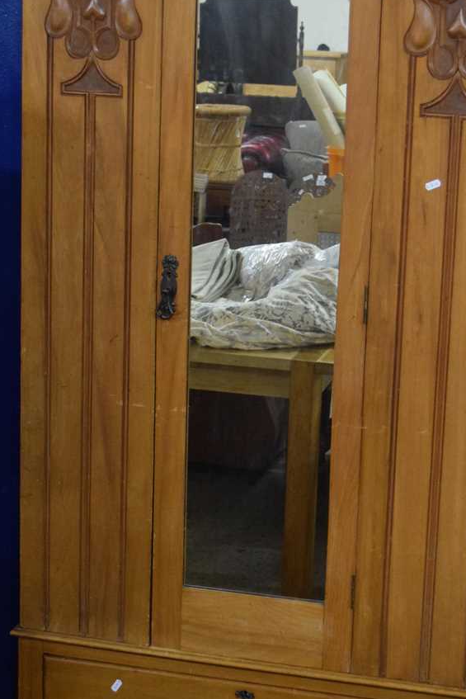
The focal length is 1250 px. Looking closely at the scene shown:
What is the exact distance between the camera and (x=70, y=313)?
2.29m

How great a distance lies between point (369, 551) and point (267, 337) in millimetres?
429

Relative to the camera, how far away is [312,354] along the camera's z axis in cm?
221

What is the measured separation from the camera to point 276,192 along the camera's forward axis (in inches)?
84.0

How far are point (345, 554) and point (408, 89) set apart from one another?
0.83 m

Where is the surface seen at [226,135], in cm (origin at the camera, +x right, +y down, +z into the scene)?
(-1, -37, 214)

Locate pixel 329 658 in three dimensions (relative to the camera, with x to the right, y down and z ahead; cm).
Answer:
(18, 57, 230)

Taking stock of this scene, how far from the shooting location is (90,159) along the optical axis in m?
2.23

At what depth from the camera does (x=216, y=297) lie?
7.28 feet

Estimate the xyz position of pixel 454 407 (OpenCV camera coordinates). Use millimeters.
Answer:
(386, 100, 2168)

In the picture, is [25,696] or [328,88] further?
[25,696]

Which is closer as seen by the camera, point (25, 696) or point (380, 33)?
point (380, 33)

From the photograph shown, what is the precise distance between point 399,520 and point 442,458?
0.14m

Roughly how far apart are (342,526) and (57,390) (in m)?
0.58

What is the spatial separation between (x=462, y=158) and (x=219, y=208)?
43 cm

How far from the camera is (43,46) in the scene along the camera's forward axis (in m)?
2.20

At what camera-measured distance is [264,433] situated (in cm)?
224

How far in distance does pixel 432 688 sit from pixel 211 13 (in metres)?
1.26

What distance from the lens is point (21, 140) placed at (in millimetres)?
2545

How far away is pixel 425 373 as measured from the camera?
85.2 inches
